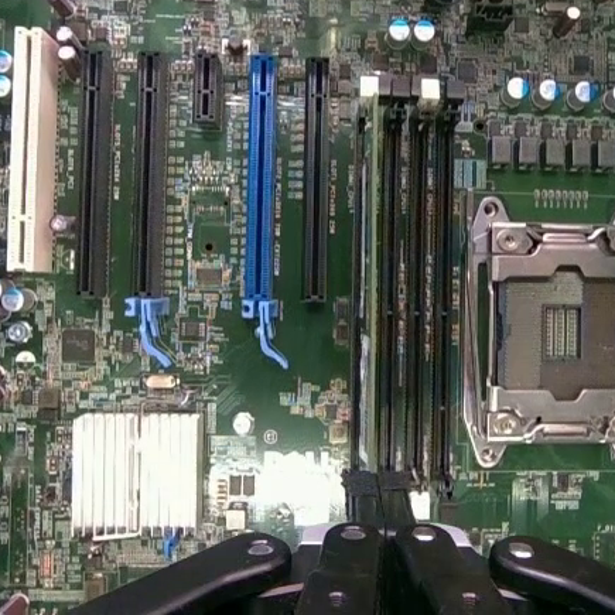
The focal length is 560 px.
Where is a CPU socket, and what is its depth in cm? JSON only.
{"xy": [563, 314], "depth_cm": 21.3}
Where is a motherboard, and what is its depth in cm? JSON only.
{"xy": [383, 211], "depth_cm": 21.2}
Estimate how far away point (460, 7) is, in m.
0.216
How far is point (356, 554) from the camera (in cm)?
9.2
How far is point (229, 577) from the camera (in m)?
0.083
